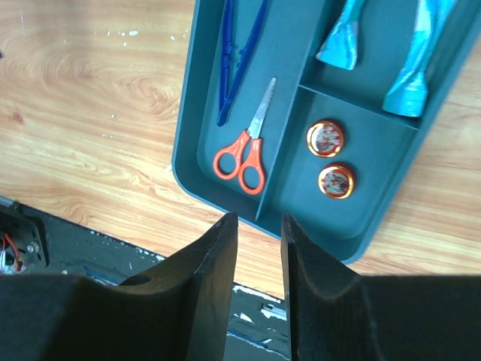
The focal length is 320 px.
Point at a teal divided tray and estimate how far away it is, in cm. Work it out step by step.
Position in the image: (322, 92)
Opposite edges: (193, 22), (424, 138)
Apparent span = sqrt((424 - 193)^2 + (138 - 22)^2) = 258 px
True span: about 15.5 cm
Depth = focal length * true span / apparent span = 320 * 15.5 / 258 = 19.2 cm
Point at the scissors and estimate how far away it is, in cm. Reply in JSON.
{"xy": [235, 148], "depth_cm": 25.1}
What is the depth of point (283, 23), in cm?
20.7
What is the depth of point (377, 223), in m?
0.203
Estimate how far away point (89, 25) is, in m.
0.270
